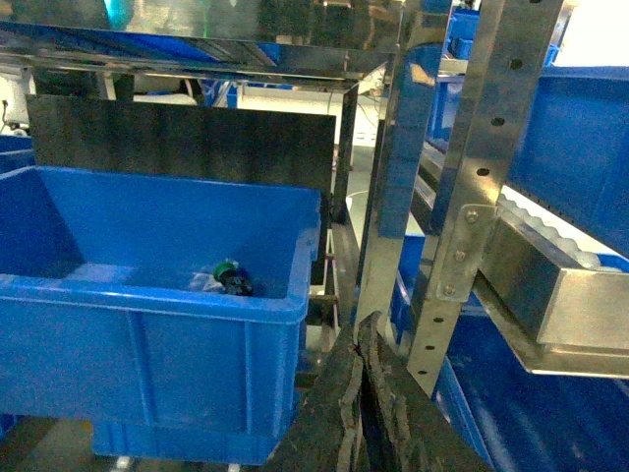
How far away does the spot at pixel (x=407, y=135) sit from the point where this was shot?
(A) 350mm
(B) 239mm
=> (A)
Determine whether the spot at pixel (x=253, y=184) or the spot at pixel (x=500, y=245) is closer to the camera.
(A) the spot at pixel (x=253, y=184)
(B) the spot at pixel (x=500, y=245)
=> (B)
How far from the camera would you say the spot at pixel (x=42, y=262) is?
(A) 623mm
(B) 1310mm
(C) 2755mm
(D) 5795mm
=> (A)
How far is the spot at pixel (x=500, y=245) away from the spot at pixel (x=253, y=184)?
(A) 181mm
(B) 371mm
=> (B)
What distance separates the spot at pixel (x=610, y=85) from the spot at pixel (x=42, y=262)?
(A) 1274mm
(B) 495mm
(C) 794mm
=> (C)
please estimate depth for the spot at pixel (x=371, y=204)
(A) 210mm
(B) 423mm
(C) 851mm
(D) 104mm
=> (B)
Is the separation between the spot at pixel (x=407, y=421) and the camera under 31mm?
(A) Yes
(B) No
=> (B)
